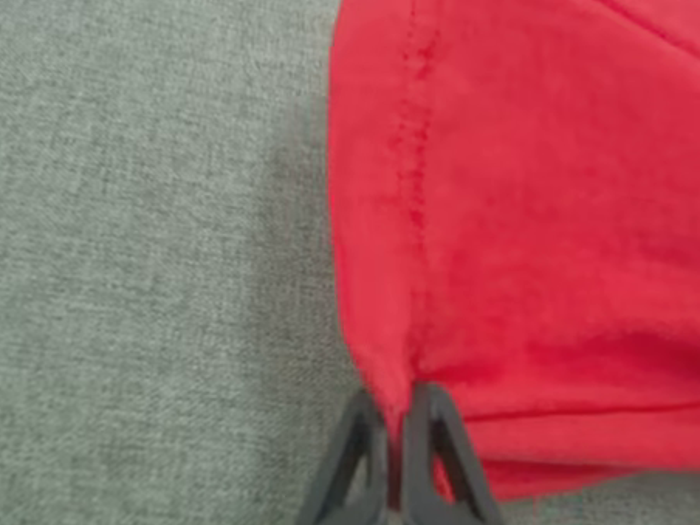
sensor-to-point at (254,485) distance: 11.8 centimeters
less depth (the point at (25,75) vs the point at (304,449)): the point at (304,449)
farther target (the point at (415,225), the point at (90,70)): the point at (90,70)
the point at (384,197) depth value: 12.3 centimeters
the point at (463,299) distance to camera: 12.4 centimeters
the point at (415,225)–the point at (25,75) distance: 8.9 centimeters
